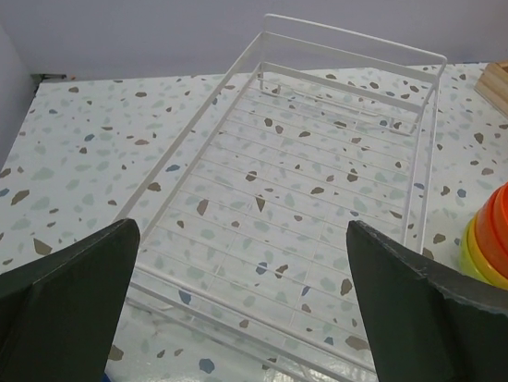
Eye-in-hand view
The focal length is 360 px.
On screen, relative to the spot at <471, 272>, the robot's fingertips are higher.
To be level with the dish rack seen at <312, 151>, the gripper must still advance 11.5 in.
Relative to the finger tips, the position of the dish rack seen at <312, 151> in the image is higher.
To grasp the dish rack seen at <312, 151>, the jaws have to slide right.
